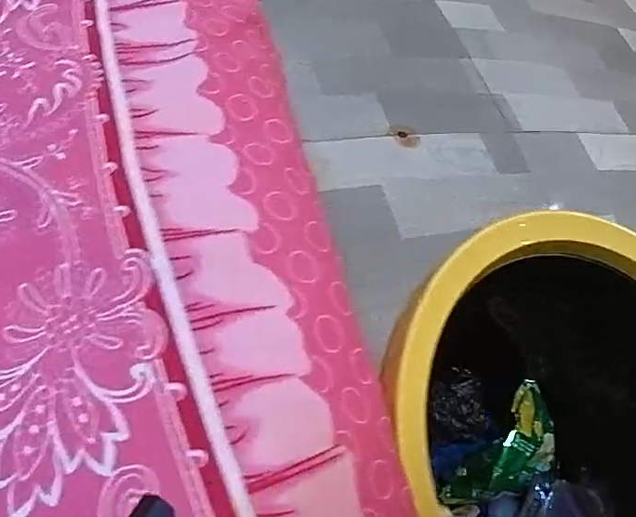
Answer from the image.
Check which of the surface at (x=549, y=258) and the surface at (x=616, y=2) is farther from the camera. the surface at (x=616, y=2)
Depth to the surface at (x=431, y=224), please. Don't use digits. eighty-eight centimetres
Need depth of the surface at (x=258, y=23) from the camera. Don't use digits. thirty-two centimetres
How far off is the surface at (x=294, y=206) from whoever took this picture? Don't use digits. twenty-five centimetres
